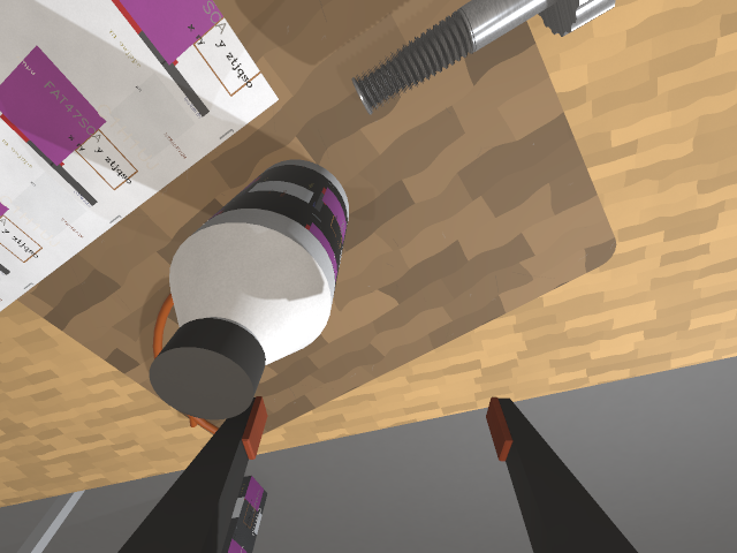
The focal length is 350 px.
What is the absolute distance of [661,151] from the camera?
0.694 ft

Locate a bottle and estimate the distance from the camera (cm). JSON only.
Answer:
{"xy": [251, 288], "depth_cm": 11.6}

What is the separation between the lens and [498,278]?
25.8 cm

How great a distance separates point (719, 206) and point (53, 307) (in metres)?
0.489

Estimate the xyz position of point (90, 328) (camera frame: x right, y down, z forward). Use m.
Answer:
(-0.231, 0.044, 0.290)

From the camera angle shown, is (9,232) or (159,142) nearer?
(159,142)

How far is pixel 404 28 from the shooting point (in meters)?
0.183

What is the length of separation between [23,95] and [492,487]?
2.231 metres

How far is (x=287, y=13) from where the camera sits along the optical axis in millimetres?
181

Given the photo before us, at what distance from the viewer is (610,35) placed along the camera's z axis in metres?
0.183

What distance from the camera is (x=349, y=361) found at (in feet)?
0.992

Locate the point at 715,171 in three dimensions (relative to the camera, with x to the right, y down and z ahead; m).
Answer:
(0.215, -0.065, 0.217)

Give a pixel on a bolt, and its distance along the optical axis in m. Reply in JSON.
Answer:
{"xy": [469, 37], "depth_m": 0.158}

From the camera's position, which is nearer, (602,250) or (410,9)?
(410,9)

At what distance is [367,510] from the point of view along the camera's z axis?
2000 mm

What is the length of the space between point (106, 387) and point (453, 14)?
0.397 metres

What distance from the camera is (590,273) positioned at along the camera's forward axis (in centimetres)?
25.5

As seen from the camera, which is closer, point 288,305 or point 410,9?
point 288,305

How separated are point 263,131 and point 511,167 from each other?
0.154 meters
